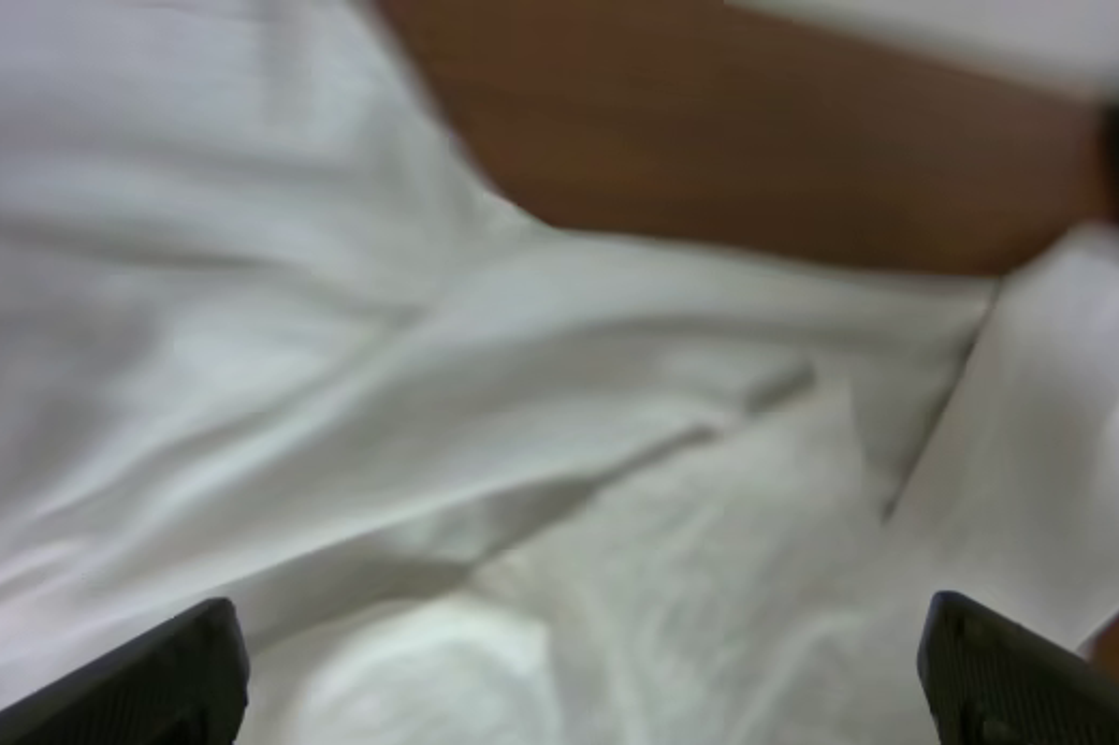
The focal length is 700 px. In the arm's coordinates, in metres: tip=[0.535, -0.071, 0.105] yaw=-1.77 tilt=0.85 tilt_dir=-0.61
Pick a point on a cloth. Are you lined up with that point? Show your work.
Cloth: at (288, 387)
Going straight down, the gripper lands at: (413, 618)
Error right in the image ≈ -0.040 m
Error up in the image ≈ 0.062 m
Image right, in the arm's axes = (cos(yaw), sin(yaw)) = (cos(-1.77), sin(-1.77)) = (-0.198, -0.980)
Image up, in the arm's axes = (-sin(yaw), cos(yaw)) = (0.980, -0.198)
Move = error right × image right + error up × image up = -0.040 × (-0.198, -0.980) + 0.062 × (0.980, -0.198) = (0.069, 0.027) m
New position = tip + move = (0.535, -0.071) + (0.069, 0.027) = (0.604, -0.044) m
Distance to move = √(0.069² + 0.027²) = 0.074 m
Lined up (within 0.02 m)? 0.074 ≥ 0.02, so no
